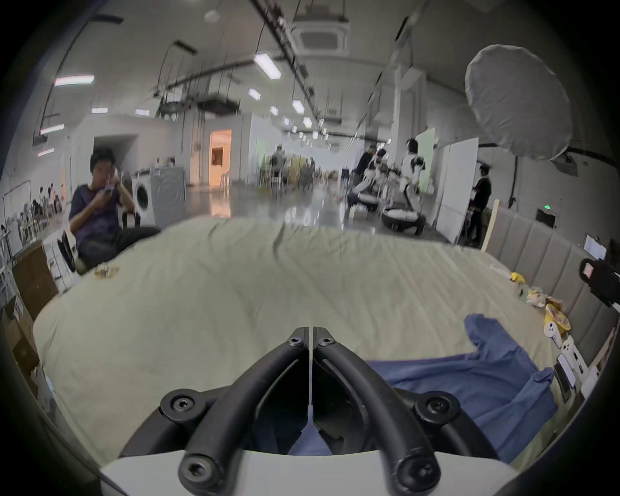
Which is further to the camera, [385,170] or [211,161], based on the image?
[211,161]

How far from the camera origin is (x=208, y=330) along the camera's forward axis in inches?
11.40

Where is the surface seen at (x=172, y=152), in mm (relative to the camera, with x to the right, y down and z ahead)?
(-5274, -3701, 5133)

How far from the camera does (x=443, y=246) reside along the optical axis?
2.888ft

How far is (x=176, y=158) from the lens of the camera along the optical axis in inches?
207.34

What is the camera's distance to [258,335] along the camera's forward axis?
299mm

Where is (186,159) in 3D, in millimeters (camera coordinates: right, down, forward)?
(-4620, -3365, 5348)

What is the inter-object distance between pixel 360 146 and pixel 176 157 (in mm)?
7172

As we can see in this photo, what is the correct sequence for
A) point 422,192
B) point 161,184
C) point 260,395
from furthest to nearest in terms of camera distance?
point 422,192 → point 161,184 → point 260,395

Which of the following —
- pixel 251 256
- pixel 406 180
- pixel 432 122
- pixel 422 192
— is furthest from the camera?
pixel 432 122

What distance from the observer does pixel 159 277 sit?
405 mm

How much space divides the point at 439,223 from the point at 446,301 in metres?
3.321

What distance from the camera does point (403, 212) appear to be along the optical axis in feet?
8.511

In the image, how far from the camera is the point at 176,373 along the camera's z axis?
0.194m

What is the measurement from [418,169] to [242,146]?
239.70 inches

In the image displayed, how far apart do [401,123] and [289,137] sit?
4312mm

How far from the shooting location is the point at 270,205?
3.865m

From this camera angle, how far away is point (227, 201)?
3.977m

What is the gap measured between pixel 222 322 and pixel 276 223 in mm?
667

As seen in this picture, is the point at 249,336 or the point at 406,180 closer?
the point at 249,336

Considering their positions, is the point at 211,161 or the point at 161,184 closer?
the point at 161,184

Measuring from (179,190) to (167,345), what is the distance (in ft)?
8.100

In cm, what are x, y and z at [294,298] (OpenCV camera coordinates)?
(-3.5, 11.3, 41.0)
